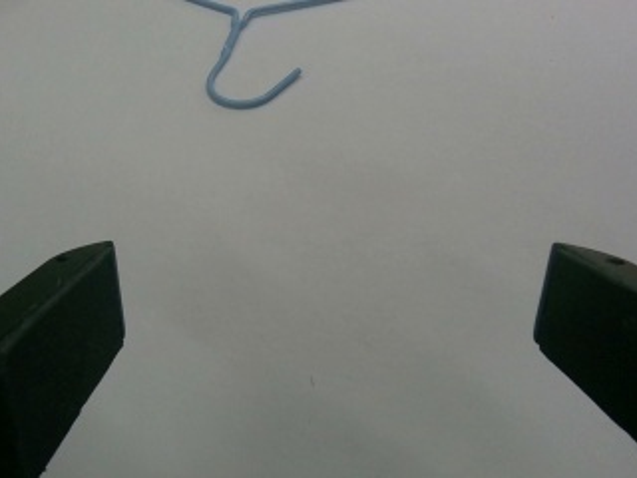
(1) How far is the hook at 239,104 to pixel 104,236? A rough figure will do. Tell me briefly.
Solution: approx 11 centimetres
(2) How far is pixel 379,447 to pixel 335,192? A rough figure will do. Tell me briefly.
Solution: approx 12 centimetres
(3) How far is pixel 208,389 to pixel 215,86? A rough figure will do. Tell me briefly.
Solution: approx 19 centimetres
(4) How far is pixel 444,445 to pixel 604,36? A rough figure will do. Tell me briefly.
Solution: approx 29 centimetres
(5) How far is the hook at 239,104 from me, looking through this camera? A rough figure will do. Answer in a sentence.
Solution: The depth is 26 centimetres.
(6) which of pixel 379,447 and pixel 604,36 does the camera see from farther away
Answer in a sentence.
Solution: That's pixel 604,36.
(7) closer to camera: pixel 208,389 or pixel 215,86? Answer in a sentence.
Solution: Pixel 208,389 is nearer.
(8) Of the two, pixel 444,445 and pixel 335,192, which one is farther back? Answer in a sentence.
Solution: The more distant is pixel 335,192.
